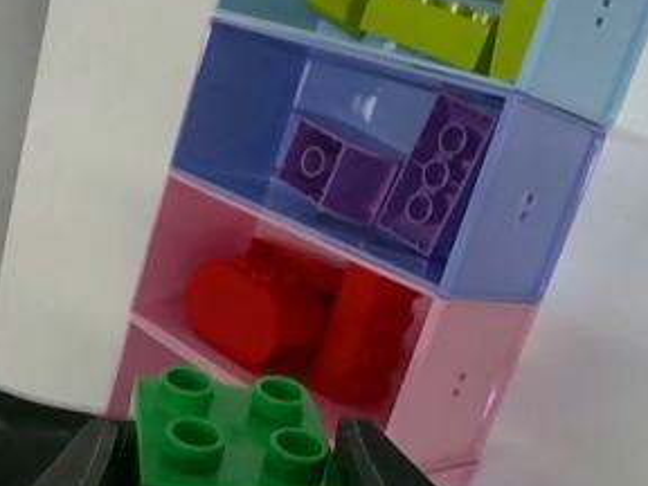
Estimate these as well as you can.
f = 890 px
Question: how far is the surface at <21, 221> from the surface at <637, 10> in real life
Report lengths in centimeters. Tell me briefly.
Answer: About 45 cm, straight-line.

Question: Work out how far the surface at <457, 370> is from the surface at <55, 282>. Report lengths in centimeters. Tell me briefly.
Answer: Somewhere around 35 cm.

Question: I need to know which of the surface at <55, 282> and the surface at <239, 390> is farther from the camera. Tell me briefly.
Answer: The surface at <55, 282>, by depth.

Question: The surface at <543, 39> is it farther from camera than the surface at <21, 221>? True or false?
Answer: false

